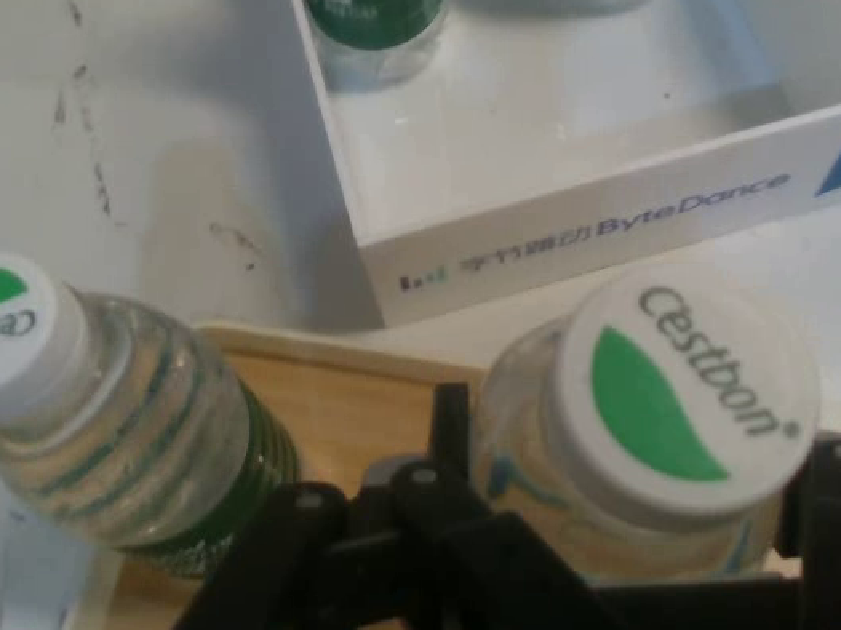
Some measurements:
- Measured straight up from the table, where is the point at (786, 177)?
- It's 3.7 centimetres up.
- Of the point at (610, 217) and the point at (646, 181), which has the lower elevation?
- It's the point at (610, 217).
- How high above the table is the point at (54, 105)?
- Its height is 0.0 centimetres.
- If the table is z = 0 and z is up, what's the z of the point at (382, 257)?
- Its height is 6.4 centimetres.
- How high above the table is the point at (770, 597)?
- Its height is 24.3 centimetres.
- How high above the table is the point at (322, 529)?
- It's 23.4 centimetres up.
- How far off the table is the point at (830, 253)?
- Its height is 0.0 centimetres.
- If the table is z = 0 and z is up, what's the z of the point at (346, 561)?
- Its height is 23.2 centimetres.
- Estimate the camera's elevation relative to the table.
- It's 36.1 centimetres up.
